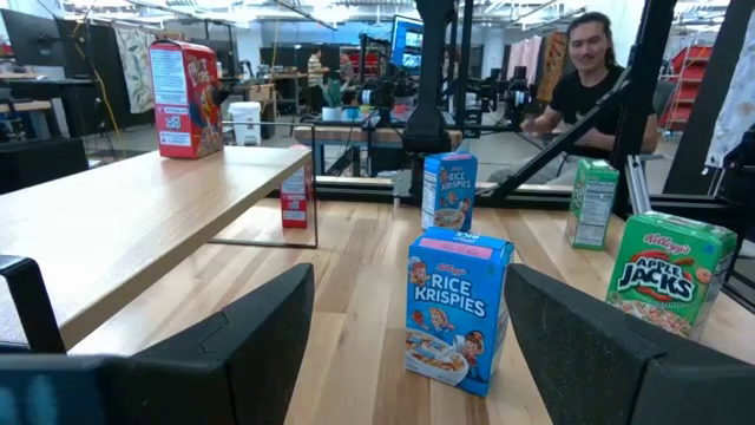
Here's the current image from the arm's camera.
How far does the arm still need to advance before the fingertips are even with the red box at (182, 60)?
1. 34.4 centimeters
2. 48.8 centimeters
1
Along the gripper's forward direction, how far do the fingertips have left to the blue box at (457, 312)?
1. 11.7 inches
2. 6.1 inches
2
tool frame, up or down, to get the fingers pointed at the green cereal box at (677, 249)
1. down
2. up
1
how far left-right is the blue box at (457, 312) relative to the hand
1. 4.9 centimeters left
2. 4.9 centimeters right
2
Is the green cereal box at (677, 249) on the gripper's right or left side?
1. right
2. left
1
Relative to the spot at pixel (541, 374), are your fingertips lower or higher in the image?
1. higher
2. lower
1
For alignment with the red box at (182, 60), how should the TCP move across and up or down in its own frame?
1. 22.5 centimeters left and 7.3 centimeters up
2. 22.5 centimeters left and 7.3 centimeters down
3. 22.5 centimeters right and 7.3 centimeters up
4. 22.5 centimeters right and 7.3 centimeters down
1
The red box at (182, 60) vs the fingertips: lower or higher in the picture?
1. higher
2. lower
1
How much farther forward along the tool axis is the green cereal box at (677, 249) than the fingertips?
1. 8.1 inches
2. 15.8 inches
1
